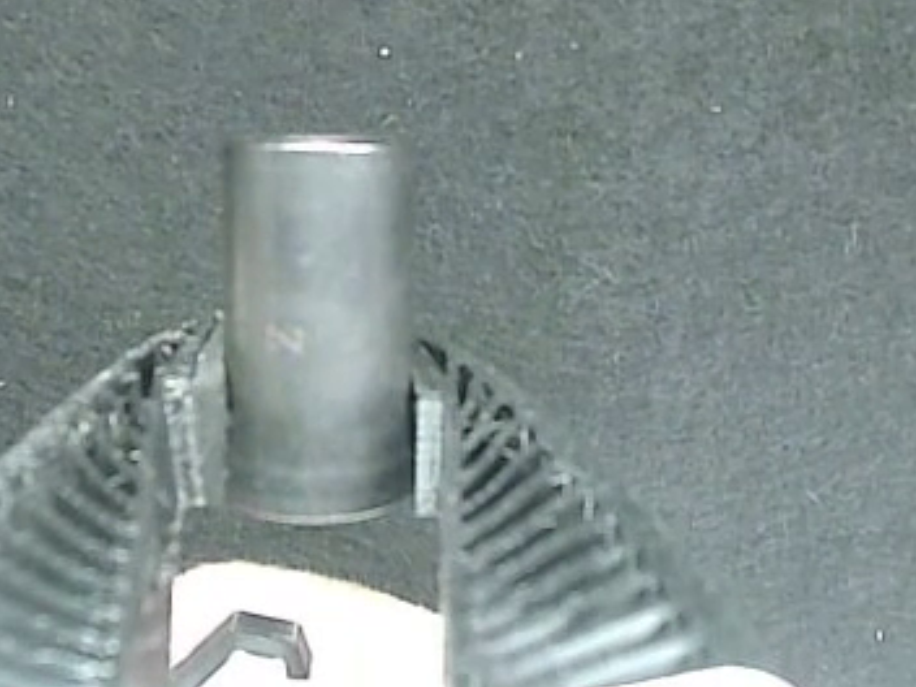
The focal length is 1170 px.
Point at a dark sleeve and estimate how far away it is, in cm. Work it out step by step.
Location: (310, 310)
Opposite edges: (318, 136), (318, 521)
Apparent size = 521 − 136 = 385 px
Physical size ≈ 3.7 cm
Distance = focal length × physical size / apparent size = 1170 × 3.7 / 385 = 11.2 cm
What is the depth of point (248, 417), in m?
0.115
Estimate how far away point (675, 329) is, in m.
0.207
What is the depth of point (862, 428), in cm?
21.2
